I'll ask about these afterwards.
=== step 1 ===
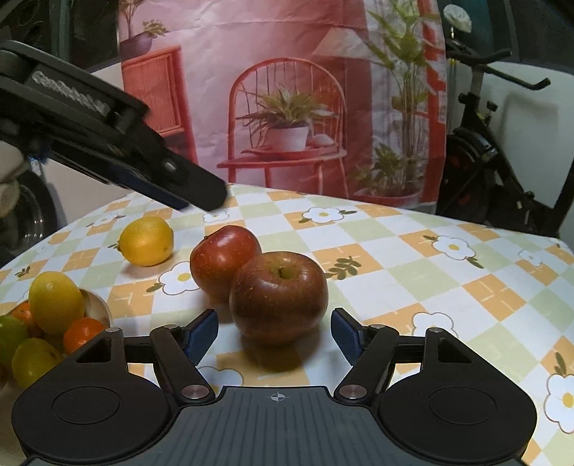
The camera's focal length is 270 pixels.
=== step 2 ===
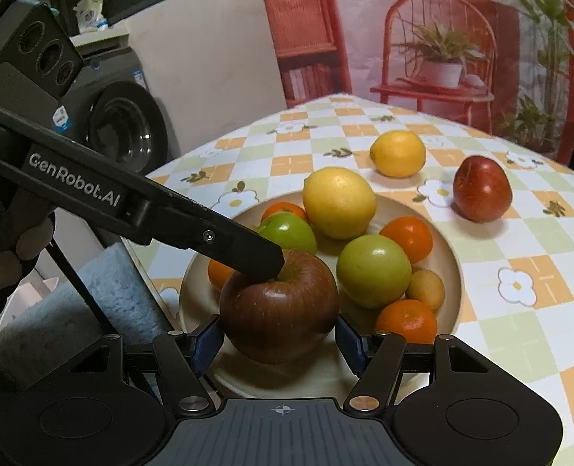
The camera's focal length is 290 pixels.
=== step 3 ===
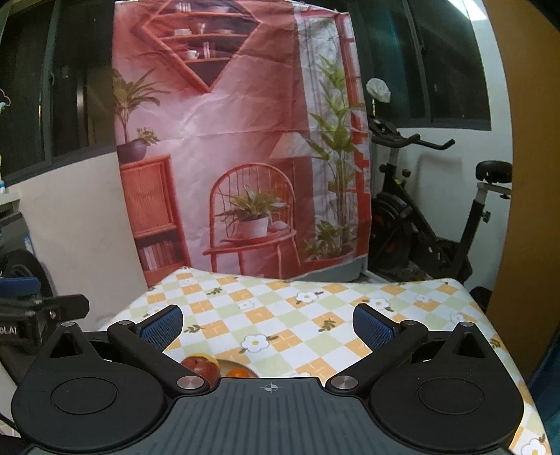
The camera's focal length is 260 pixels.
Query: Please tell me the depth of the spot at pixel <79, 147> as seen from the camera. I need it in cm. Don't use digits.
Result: one hundred ten centimetres
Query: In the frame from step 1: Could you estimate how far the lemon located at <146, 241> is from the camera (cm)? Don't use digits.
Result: twenty-six centimetres
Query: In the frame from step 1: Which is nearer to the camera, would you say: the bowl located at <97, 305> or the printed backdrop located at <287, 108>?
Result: the bowl
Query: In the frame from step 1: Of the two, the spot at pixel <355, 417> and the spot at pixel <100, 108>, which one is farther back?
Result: the spot at pixel <100, 108>
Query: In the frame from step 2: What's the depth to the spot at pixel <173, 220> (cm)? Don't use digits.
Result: nine centimetres
